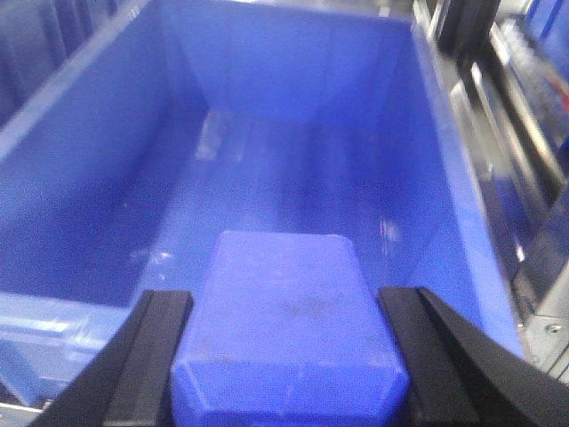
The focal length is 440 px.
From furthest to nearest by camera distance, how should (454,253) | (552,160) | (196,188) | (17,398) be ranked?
(552,160), (196,188), (17,398), (454,253)

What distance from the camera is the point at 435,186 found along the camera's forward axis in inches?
14.27

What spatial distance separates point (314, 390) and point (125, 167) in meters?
0.488

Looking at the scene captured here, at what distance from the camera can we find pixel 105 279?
0.440 metres

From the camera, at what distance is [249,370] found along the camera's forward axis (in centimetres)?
7.4

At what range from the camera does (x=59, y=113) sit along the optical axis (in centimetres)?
37.3

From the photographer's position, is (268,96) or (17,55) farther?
(268,96)

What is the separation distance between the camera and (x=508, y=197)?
611mm

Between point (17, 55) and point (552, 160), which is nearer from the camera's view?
point (17, 55)

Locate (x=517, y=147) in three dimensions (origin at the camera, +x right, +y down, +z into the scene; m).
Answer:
(0.353, -0.080, 0.670)

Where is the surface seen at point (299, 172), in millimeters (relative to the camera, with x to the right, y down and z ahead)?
(20, -36, 576)

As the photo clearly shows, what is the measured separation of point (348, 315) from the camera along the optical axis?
0.288 ft

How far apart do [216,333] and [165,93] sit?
0.588m

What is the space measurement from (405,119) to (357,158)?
12.0 cm

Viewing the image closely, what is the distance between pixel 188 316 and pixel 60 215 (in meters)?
0.343

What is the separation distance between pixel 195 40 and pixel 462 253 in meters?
0.464

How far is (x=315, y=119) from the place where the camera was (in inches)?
25.71

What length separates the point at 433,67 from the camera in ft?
1.536

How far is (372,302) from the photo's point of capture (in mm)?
93

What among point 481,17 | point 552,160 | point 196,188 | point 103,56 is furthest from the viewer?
point 481,17

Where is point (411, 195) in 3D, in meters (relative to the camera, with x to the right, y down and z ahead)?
(0.124, -0.005, 0.430)

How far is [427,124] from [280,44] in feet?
0.868

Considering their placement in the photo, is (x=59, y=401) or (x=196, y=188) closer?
(x=59, y=401)
